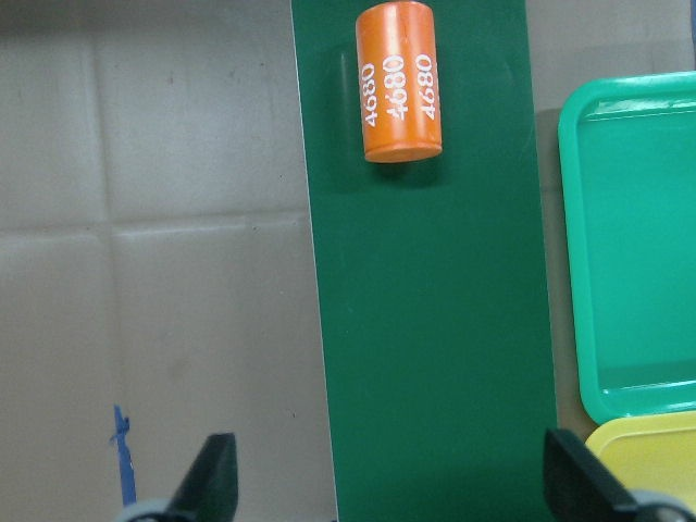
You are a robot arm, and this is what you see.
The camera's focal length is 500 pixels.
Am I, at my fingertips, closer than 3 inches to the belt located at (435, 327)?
no
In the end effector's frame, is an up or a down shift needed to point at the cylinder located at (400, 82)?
up
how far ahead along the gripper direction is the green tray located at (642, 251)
9.6 inches
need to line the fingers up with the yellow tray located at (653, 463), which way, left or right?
right
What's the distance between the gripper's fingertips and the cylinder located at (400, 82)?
8.0 inches
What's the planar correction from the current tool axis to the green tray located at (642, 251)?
8.6 inches right and 1.7 inches up
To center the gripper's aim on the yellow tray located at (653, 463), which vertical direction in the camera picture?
down
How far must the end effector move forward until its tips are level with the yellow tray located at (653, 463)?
9.2 inches
